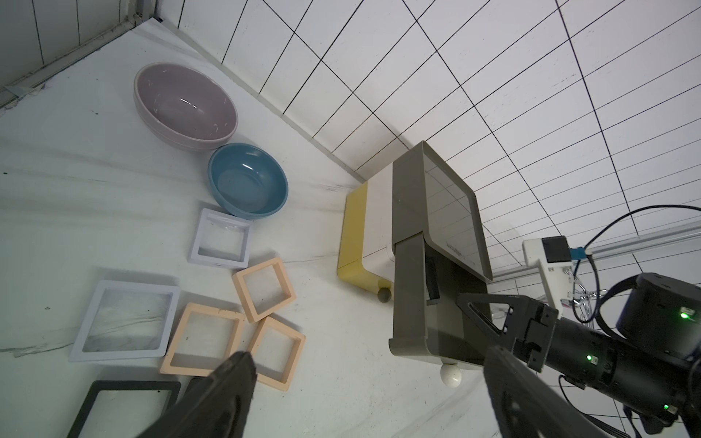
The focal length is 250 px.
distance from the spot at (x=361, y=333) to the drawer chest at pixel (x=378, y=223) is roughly 20.8 cm
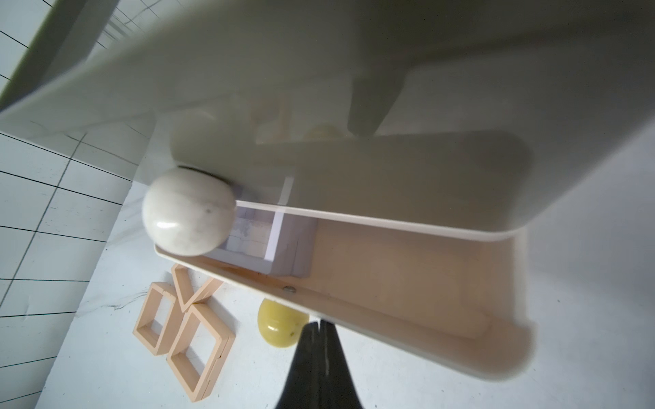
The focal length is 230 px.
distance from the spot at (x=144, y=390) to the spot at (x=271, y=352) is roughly 21.2 cm
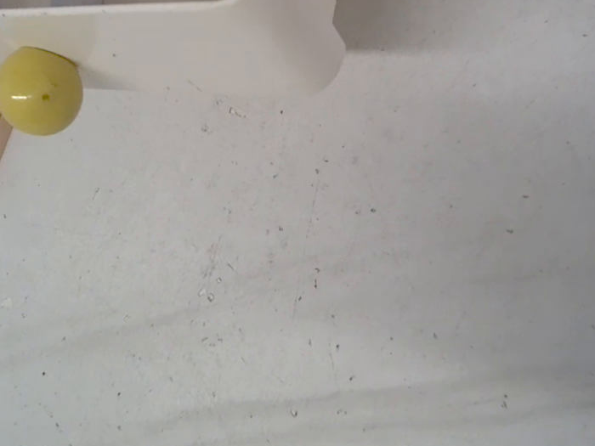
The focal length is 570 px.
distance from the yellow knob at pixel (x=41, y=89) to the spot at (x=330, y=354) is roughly 14.5 cm
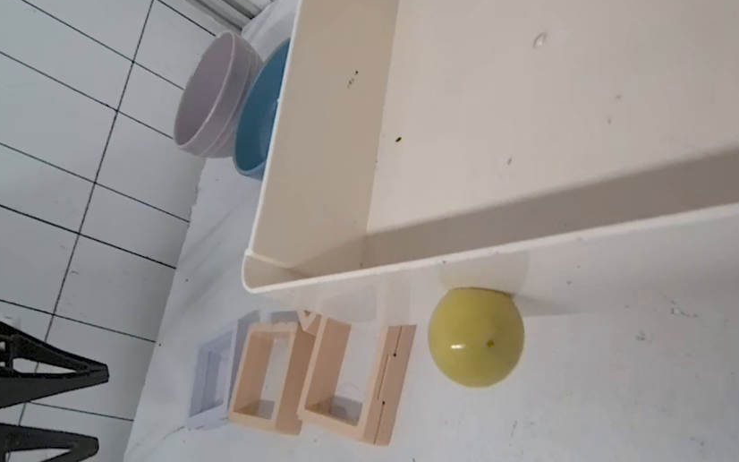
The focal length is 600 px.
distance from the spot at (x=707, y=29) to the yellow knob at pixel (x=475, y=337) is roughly 10.5 cm
